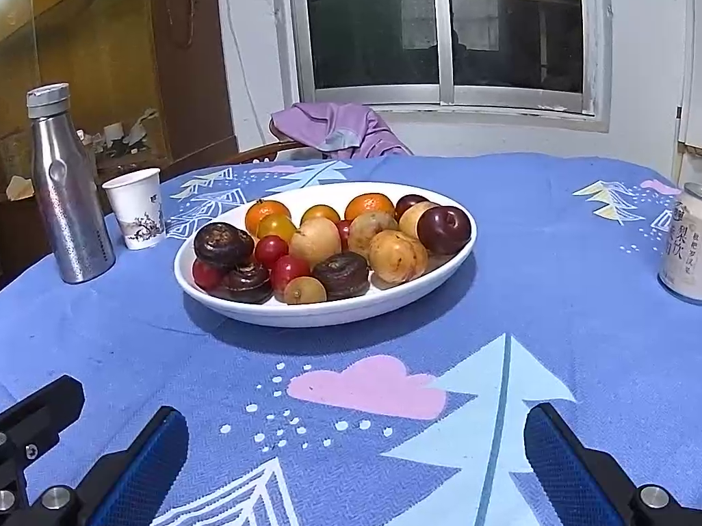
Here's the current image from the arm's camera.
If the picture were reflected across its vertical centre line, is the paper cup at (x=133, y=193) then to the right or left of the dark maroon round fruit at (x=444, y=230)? Right.
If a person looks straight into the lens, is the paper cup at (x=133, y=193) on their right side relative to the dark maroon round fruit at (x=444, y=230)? Yes.
